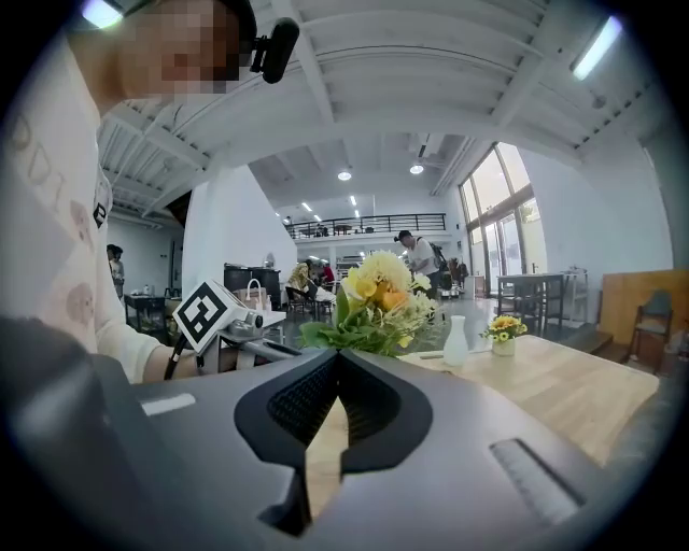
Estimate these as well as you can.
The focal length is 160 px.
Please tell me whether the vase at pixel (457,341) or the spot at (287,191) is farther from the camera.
The more distant is the spot at (287,191).

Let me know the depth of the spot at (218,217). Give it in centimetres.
About 161.9 centimetres.

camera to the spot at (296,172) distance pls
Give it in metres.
Somewhere near 6.709 metres.

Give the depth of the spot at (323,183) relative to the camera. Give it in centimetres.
The depth is 694.9 centimetres.

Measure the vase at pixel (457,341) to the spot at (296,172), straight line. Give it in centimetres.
The distance is about 823.0 centimetres.

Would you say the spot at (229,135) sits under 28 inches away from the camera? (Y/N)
N

